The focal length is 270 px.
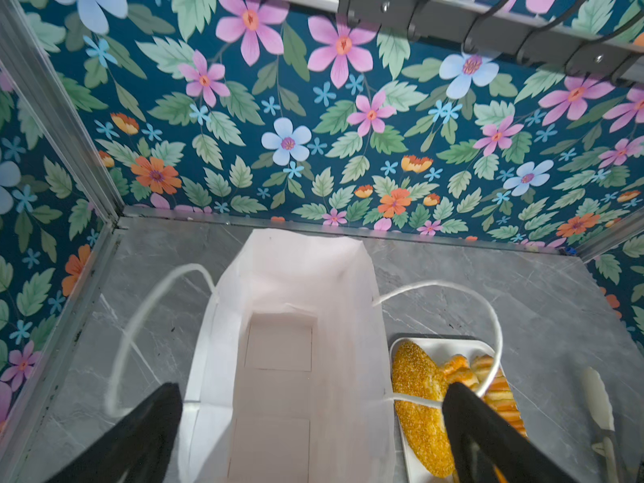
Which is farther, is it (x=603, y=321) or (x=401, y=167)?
(x=603, y=321)

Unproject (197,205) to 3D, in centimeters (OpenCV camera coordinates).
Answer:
(-27.3, -7.3, 58.2)

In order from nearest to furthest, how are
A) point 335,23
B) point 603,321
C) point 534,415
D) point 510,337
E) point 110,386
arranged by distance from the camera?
point 335,23
point 110,386
point 534,415
point 510,337
point 603,321

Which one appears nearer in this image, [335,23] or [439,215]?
[335,23]

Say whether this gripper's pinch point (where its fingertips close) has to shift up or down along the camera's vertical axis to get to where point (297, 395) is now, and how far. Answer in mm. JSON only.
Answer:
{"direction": "down", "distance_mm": 177}

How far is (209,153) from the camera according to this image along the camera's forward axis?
48.8 centimetres

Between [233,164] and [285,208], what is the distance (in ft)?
0.476

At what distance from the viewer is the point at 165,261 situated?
1.643 feet

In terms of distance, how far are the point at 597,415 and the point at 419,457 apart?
351mm

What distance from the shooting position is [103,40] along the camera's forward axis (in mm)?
349

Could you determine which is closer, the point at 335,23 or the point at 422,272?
the point at 335,23

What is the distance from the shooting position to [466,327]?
0.558 meters

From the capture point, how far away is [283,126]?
1.501 ft

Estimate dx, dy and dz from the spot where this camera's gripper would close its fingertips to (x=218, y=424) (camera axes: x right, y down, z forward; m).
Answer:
(-0.076, 0.079, 0.109)

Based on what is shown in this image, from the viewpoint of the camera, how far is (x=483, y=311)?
588mm

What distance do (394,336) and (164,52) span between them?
0.560 m

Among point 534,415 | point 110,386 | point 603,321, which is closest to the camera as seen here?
point 110,386

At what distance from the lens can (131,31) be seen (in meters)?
0.344

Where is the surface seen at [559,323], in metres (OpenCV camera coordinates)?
(0.528, 0.170, 0.613)

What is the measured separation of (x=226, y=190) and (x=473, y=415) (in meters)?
0.555

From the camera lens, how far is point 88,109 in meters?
0.415

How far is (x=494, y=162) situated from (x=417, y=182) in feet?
0.479

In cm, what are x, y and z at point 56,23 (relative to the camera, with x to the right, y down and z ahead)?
(-33.4, -25.8, 33.3)

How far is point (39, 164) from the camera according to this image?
0.402 meters

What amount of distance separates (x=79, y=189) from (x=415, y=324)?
0.682m

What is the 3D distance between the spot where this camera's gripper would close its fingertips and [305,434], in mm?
375

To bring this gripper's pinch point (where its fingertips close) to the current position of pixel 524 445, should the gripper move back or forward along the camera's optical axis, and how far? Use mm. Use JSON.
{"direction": "back", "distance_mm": 30}
